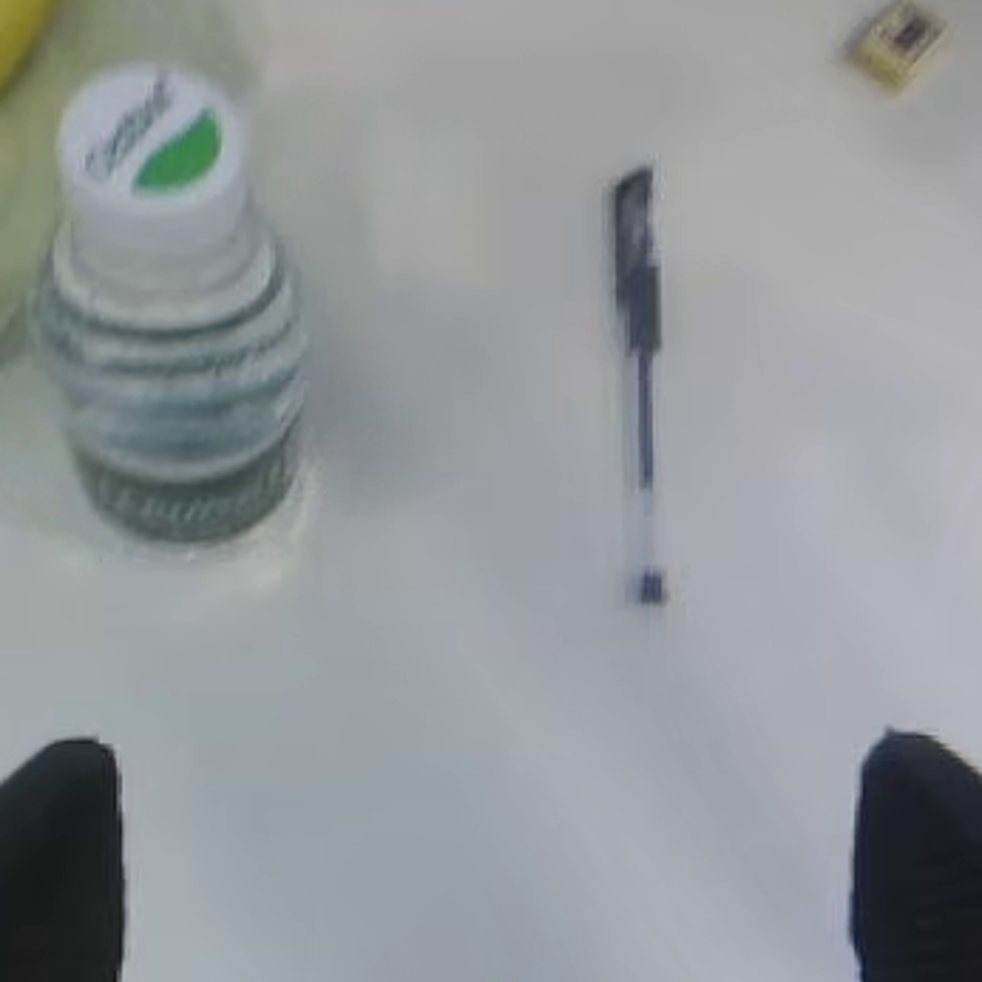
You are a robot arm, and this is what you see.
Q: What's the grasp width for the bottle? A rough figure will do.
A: Around 0.05 m
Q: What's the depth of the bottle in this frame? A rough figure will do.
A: Around 0.27 m
